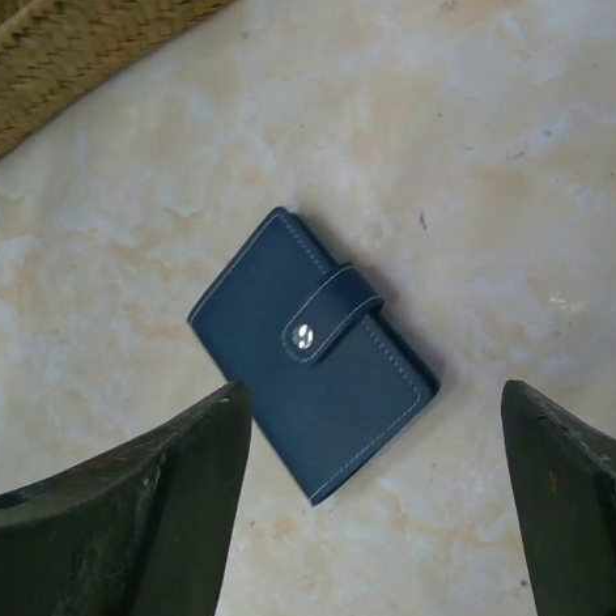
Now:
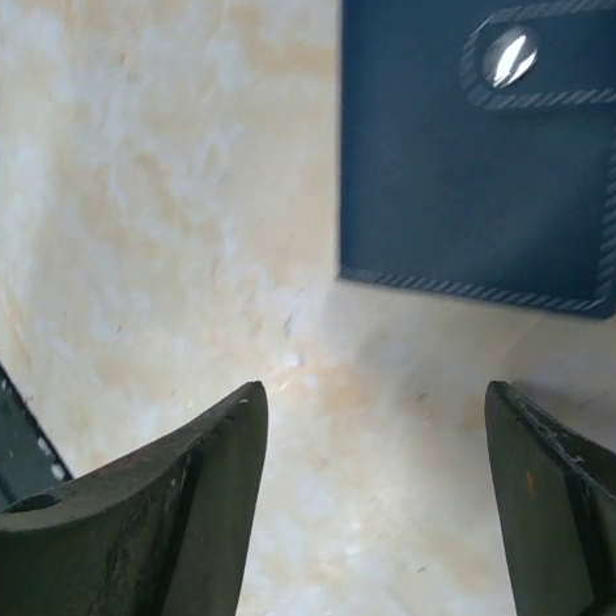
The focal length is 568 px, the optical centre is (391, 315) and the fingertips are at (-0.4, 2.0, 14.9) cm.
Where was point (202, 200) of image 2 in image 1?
[112, 417]
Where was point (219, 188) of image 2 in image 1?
[122, 408]
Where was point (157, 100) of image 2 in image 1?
[80, 355]
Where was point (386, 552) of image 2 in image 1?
out of view
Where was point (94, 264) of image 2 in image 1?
[37, 468]
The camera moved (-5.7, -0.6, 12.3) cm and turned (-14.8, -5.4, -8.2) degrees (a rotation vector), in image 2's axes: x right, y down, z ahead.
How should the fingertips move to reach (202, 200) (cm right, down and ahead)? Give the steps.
Match in image 1: (112, 417)
Lens distortion: small
With the camera's turn undone = (112, 417) rotated by (14.8, 5.4, 8.2) degrees = (176, 233)
Parallax in y = 233 − 200 = 33 px
Pixels from centre = 233 − 315 = -82 px
Depth = (focal length × move down − pixels from centre × move ahead) / parallax = (568 × (-0.6) − (-82) × 12.3) / 33 = (-340.8 − (-1008.6)) / 33 = 667.8 / 33 = 20.2 cm
Right of the camera = (x − centre x) × depth / focal length = (202 − 391) × 20.2 / 568 = -6.7 cm
Down from the camera = (y − centre y) × depth / focal length = (200 − 315) × 20.2 / 568 = -4.1 cm
From the fingertips = (right, down, depth) − fingertips = (-6.7, -4.1, 20.2) − (-0.4, 2.0, 14.9) = (-6.3, -6.1, 5.3) cm
Would the fingertips close on that exact spot? no
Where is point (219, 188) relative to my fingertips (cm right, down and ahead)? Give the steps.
Match in image 1: (122, 408)
Lens distortion: small
With the camera's turn undone = (122, 408) rotated by (14.8, 5.4, 8.2) degrees = (185, 226)
Parallax in y = 226 − 188 = 38 px
Pixels from centre = 226 − 315 = -89 px
Depth = (focal length × move down − pixels from centre × move ahead) / parallax = (568 × (-0.6) − (-89) × 12.3) / 38 = (-340.8 − (-1094.7)) / 38 = 753.9 / 38 = 19.8 cm
Right of the camera = (x − centre x) × depth / focal length = (219 − 391) × 19.8 / 568 = -6.0 cm
Down from the camera = (y − centre y) × depth / focal length = (188 − 315) × 19.8 / 568 = -4.4 cm
From the fingertips = (right, down, depth) − fingertips = (-6.0, -4.4, 19.8) − (-0.4, 2.0, 14.9) = (-5.6, -6.4, 4.9) cm
Would the fingertips close on that exact spot? no
